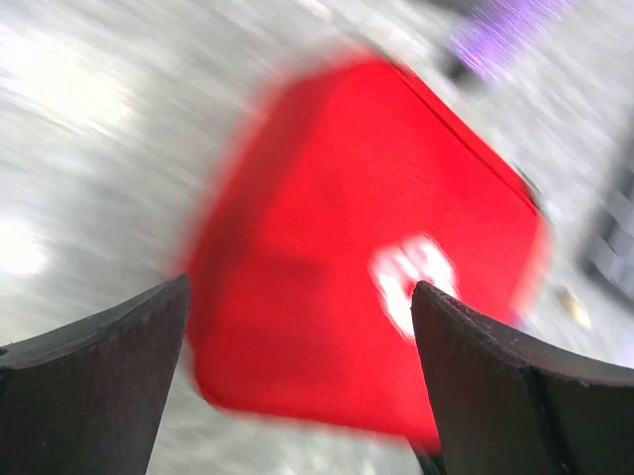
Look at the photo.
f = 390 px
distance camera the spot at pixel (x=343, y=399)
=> 254 mm
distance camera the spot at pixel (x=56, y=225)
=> 241 mm
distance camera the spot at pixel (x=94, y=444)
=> 85 mm
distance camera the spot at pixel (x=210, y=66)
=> 266 mm
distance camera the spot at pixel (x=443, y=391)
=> 111 mm
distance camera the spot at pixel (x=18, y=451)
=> 67 mm
